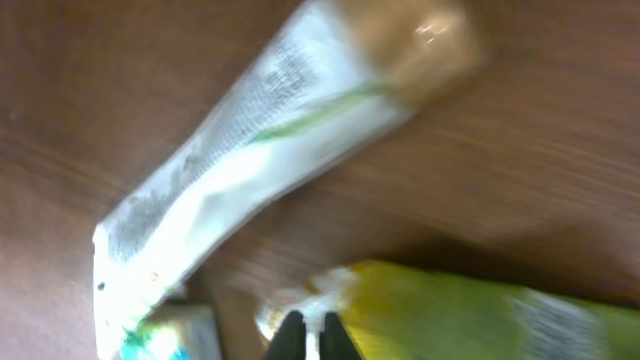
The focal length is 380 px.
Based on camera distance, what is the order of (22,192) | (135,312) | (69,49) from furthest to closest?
(22,192)
(69,49)
(135,312)

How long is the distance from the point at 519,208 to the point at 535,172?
0.048 ft

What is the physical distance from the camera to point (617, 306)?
5.54 inches

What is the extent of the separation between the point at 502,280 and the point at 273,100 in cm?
11.5

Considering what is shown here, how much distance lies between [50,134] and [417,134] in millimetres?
230

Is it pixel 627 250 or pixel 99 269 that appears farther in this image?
pixel 99 269

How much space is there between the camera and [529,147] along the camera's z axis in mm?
146

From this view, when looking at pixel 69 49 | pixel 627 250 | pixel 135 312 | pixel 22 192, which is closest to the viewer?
pixel 627 250

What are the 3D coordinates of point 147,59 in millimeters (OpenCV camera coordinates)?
(-95, -66, 207)

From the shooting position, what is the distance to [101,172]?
0.749 feet

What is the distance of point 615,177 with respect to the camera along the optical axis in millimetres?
137

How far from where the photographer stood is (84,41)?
22.2 cm

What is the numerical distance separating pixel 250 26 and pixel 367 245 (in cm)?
11.7

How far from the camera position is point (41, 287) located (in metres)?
0.261

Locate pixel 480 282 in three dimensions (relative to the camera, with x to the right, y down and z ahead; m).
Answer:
(0.061, 0.039, 0.145)

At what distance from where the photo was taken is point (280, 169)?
148mm

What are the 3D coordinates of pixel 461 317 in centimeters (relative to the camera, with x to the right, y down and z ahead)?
(4.8, 4.7, 13.0)

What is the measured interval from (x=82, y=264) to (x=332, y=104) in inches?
8.36

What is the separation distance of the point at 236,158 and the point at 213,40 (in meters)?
0.080

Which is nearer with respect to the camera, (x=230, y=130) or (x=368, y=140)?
(x=230, y=130)

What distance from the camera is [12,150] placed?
0.257 m

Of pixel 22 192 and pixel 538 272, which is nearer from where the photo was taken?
pixel 538 272

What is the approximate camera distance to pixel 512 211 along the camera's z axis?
0.493 feet
